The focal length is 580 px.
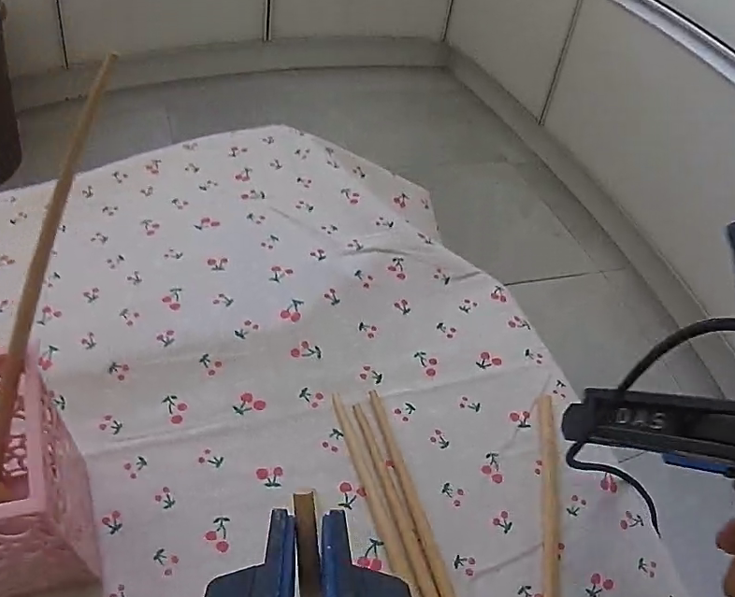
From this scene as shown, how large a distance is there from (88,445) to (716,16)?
32.72 inches

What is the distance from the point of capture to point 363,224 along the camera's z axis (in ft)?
1.388

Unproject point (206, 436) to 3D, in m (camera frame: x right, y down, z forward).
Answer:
(-0.087, 0.073, 0.295)

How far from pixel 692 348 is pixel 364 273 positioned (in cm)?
65.9

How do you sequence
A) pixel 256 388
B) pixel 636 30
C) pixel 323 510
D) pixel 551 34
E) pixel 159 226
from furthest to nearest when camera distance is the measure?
pixel 551 34
pixel 636 30
pixel 159 226
pixel 256 388
pixel 323 510

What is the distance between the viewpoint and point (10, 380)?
19.5 cm

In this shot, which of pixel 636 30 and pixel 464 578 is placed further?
pixel 636 30

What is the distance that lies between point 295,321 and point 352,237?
0.094 metres

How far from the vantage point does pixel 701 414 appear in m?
0.178

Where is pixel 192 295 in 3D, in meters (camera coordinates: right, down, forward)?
(-0.110, -0.003, 0.353)

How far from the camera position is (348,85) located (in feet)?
3.901

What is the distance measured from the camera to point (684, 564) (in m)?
0.549

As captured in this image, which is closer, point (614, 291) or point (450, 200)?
point (614, 291)

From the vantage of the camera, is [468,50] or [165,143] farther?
[468,50]

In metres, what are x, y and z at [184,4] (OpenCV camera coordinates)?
(-0.334, -0.587, 0.981)

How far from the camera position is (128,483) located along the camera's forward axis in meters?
0.269

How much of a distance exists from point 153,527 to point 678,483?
63.2 cm

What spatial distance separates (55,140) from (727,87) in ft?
3.573

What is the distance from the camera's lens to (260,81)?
1.153m

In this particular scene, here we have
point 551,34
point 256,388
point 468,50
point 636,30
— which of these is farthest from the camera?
point 468,50

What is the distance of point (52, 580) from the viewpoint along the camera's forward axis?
213 millimetres

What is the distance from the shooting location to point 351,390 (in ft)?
1.083

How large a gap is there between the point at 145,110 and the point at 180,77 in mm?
122
